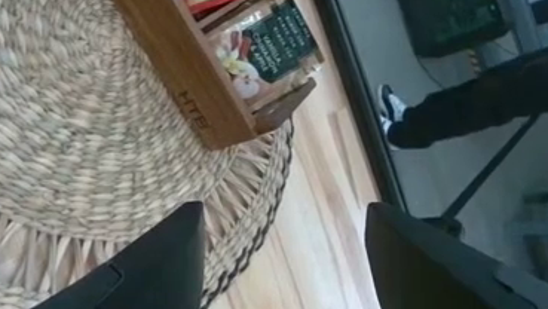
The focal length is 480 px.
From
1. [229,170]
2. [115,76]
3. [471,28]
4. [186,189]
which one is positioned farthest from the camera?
[471,28]

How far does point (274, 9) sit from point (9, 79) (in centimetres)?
18.0

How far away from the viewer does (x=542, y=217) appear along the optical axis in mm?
3419

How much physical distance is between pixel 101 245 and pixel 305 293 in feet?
0.644

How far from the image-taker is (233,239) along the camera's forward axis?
0.360 m

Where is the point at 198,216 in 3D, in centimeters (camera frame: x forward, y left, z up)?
(9.8, 1.6, -1.3)

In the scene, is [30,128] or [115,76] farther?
[115,76]

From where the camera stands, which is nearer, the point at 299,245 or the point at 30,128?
the point at 30,128

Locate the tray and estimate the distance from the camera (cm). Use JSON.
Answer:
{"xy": [152, 14], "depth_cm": 30.7}

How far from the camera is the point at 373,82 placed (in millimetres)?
2277

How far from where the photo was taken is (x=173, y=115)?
0.339 m

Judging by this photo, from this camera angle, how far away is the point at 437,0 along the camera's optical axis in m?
2.527

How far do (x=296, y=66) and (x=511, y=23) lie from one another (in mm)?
2483

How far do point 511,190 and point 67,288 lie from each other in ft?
11.991

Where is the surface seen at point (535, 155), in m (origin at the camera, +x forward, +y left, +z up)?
(3.903, -2.038, -0.001)

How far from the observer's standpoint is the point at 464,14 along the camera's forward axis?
2477 mm

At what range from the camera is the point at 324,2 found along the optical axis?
514mm

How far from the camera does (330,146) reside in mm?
487
